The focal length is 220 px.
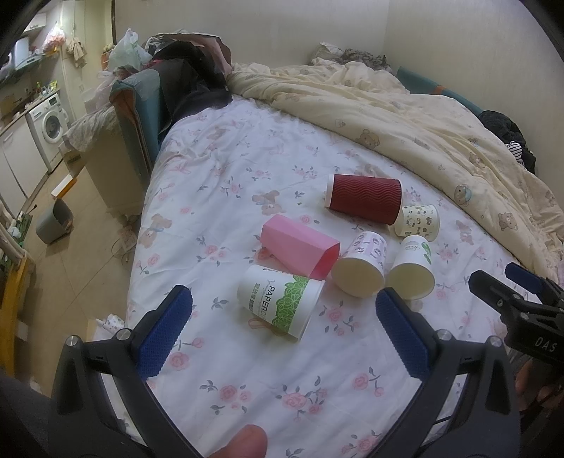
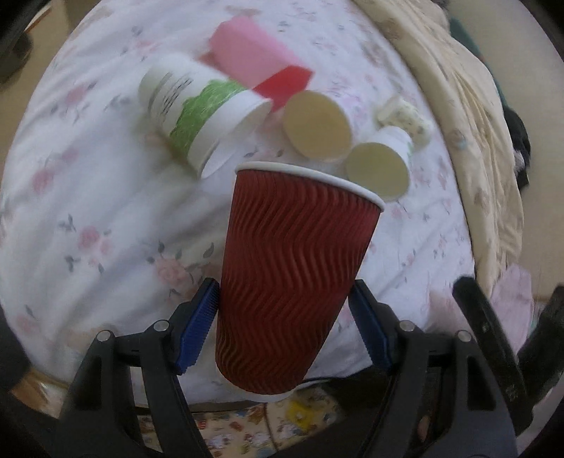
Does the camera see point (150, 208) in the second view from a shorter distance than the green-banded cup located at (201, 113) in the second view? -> no
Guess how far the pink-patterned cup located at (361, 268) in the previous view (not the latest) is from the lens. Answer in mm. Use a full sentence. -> The image puts the pink-patterned cup located at (361, 268) in the previous view (not the latest) at a depth of 242 mm.
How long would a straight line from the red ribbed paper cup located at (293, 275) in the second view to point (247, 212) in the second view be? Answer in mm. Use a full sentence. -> The direct distance between the red ribbed paper cup located at (293, 275) in the second view and point (247, 212) in the second view works out to 32 mm.
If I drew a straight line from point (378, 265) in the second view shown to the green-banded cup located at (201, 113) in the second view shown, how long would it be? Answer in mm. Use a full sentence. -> The distance of point (378, 265) in the second view shown from the green-banded cup located at (201, 113) in the second view shown is about 233 mm.
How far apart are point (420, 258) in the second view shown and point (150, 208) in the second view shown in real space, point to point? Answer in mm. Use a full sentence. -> Going straight from point (420, 258) in the second view shown to point (150, 208) in the second view shown covers 336 mm.
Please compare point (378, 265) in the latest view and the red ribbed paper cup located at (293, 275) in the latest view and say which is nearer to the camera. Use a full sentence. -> Comparing point (378, 265) in the latest view with the red ribbed paper cup located at (293, 275) in the latest view, the nearer to the camera is the red ribbed paper cup located at (293, 275) in the latest view.
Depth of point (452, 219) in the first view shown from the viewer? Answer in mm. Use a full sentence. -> The camera's distance to point (452, 219) in the first view shown comes out to 373 mm.
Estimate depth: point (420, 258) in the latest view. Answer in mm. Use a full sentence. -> From where the picture was taken, point (420, 258) in the latest view is about 275 mm away.
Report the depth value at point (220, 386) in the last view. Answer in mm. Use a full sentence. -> From where the picture was taken, point (220, 386) in the last view is about 138 mm away.
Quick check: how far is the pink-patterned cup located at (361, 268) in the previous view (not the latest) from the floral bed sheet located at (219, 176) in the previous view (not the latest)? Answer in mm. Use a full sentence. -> The estimated distance from the floral bed sheet located at (219, 176) in the previous view (not the latest) to the pink-patterned cup located at (361, 268) in the previous view (not the latest) is 309 mm.
